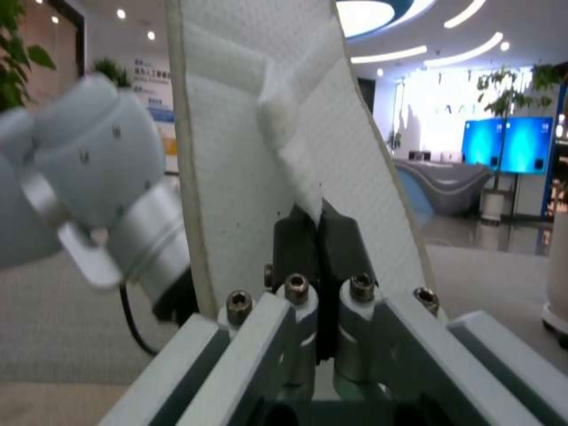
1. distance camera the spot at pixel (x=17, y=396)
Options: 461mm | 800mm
800mm
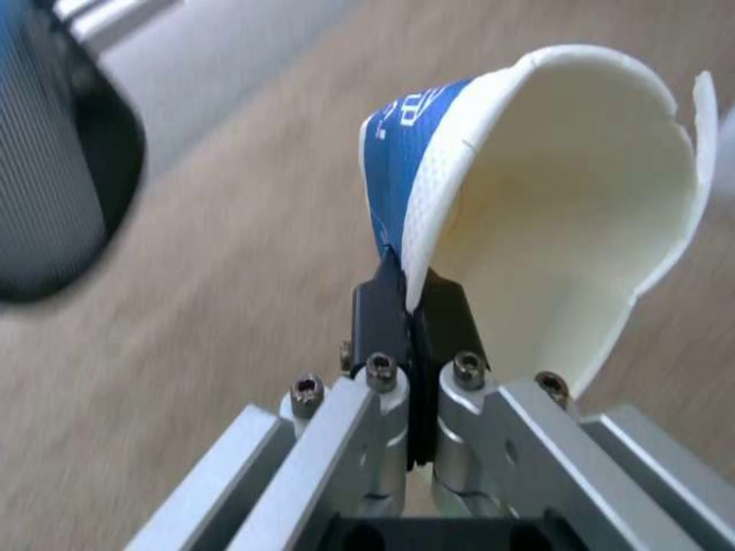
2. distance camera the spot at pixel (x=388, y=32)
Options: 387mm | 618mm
618mm
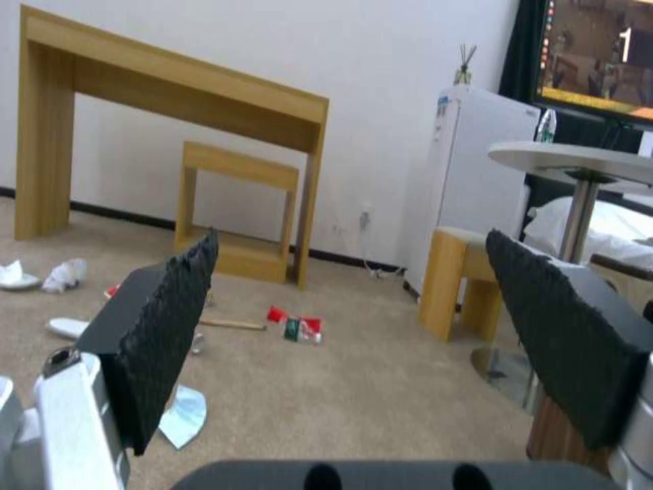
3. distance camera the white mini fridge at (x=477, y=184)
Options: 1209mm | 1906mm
1906mm
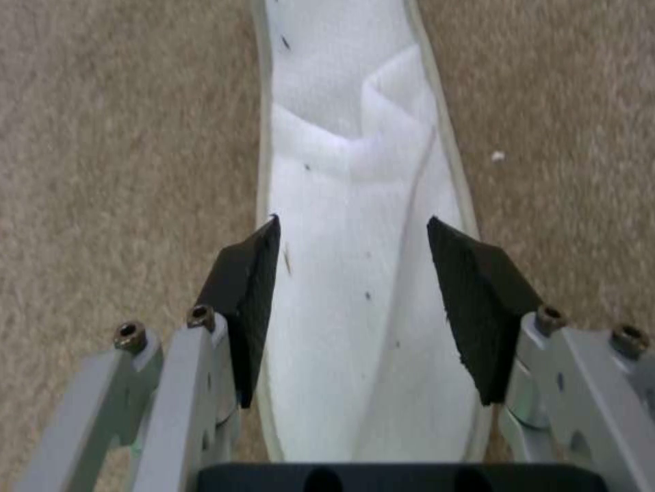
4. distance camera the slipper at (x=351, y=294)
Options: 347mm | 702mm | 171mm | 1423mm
171mm
